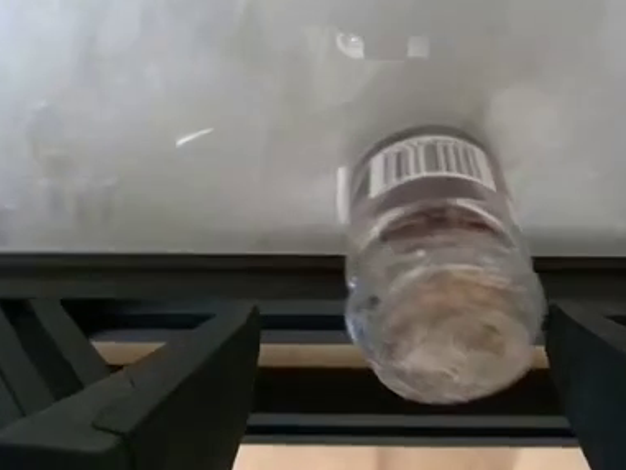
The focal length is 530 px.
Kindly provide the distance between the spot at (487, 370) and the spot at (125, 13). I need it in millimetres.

About 113 millimeters.

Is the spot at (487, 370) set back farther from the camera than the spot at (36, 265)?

No.

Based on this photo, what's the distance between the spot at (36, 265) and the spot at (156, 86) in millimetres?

About 75 millimeters.

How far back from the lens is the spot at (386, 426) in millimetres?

About 196 millimeters.

